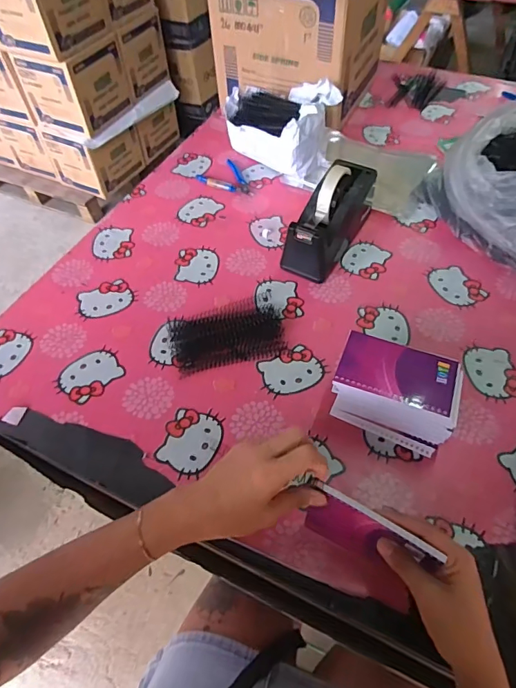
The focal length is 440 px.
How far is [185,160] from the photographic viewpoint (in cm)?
94.0

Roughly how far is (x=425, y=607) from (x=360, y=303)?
0.412 metres

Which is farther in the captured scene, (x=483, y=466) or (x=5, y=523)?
(x=5, y=523)

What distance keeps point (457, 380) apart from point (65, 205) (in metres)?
2.359

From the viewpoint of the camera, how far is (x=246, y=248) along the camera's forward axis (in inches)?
30.10

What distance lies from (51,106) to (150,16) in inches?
25.23

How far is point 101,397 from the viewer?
1.979 feet

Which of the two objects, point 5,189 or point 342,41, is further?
point 5,189

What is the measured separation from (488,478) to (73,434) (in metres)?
0.508

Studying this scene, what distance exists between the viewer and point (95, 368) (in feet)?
2.069

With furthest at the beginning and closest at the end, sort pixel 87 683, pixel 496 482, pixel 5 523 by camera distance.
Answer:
1. pixel 5 523
2. pixel 87 683
3. pixel 496 482

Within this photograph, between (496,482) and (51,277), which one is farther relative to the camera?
(51,277)

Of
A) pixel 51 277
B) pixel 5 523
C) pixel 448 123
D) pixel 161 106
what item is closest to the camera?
pixel 51 277

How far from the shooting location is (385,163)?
2.998ft

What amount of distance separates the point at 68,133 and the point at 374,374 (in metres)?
2.070

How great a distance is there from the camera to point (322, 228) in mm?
678

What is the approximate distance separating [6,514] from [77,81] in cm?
164.5

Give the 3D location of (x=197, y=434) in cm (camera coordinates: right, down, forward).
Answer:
(-7.5, 11.4, 56.3)

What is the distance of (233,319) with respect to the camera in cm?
66.5

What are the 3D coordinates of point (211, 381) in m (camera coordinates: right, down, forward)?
(-0.063, 0.051, 0.607)

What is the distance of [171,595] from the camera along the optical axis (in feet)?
4.194

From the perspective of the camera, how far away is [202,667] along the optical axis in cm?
57.2

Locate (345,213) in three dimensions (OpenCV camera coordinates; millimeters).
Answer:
(135, -203, 681)
